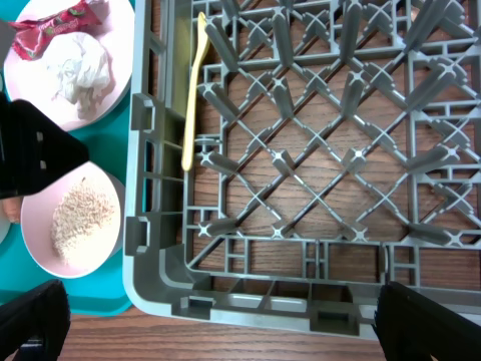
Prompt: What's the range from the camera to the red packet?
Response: 0.351 metres

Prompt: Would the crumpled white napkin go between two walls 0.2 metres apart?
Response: Yes

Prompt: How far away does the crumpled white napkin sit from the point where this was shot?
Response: 0.350 metres

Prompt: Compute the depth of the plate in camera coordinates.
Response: 0.393 metres

